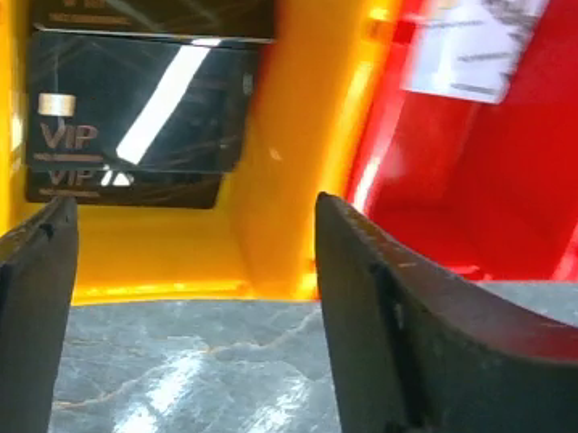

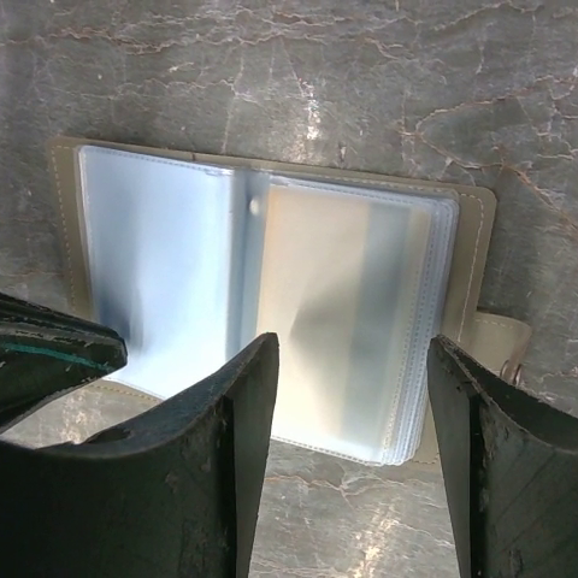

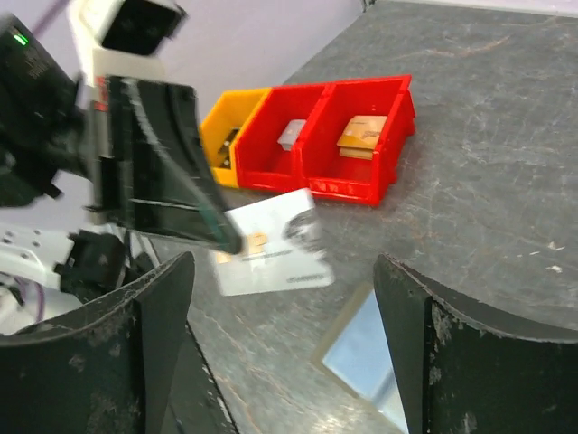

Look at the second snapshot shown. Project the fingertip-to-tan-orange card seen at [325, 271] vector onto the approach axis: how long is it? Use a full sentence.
Counting only the direction the gripper points, the tan-orange card seen at [325, 271] is ahead of the jaw tips by 2.4 cm.
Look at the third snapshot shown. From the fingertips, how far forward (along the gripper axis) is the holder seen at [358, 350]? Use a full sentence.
The holder seen at [358, 350] lies ahead of the gripper tips, along the gripper axis, by 3.9 cm.
